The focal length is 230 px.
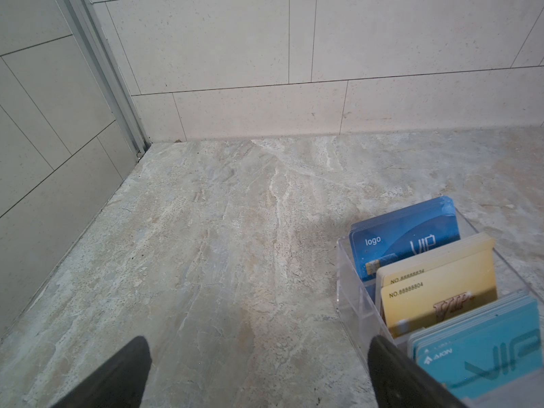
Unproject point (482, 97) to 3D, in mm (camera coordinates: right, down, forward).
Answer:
(351, -166, 417)

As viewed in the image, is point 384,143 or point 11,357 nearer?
point 11,357

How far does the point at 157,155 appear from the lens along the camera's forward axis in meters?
0.410

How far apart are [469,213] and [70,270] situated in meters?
0.462

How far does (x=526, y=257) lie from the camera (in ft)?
0.767

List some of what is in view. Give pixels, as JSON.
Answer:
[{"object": "clear box", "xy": [347, 282]}]

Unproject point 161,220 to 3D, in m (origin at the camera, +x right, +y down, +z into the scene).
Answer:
(-0.147, 0.021, 0.291)

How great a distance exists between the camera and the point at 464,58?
385mm

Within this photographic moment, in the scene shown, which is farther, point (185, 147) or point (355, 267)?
point (185, 147)

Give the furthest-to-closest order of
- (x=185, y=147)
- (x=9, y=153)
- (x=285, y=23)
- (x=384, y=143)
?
(x=185, y=147), (x=384, y=143), (x=285, y=23), (x=9, y=153)

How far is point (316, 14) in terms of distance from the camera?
0.354 m

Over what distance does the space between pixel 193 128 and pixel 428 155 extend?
1.358 feet

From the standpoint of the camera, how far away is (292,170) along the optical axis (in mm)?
353

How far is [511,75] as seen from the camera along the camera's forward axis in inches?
15.63

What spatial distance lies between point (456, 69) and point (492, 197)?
216mm

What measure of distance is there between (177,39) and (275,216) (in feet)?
1.048

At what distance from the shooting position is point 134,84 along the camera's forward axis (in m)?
0.414

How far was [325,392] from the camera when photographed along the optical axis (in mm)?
159
